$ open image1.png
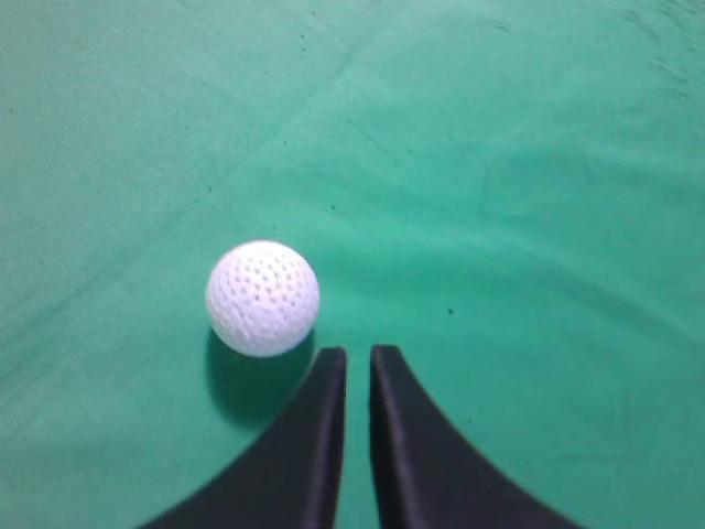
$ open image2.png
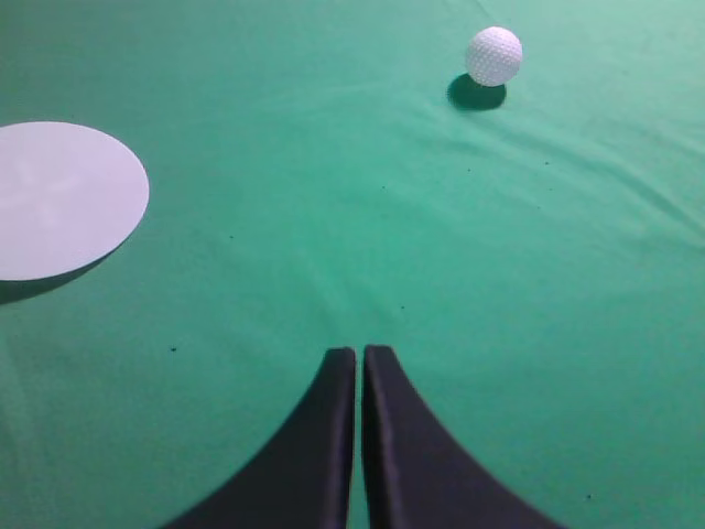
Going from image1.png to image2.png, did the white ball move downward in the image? No
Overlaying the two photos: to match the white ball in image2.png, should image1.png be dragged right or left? Right
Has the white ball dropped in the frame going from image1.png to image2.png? No
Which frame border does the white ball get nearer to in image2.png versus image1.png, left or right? Right
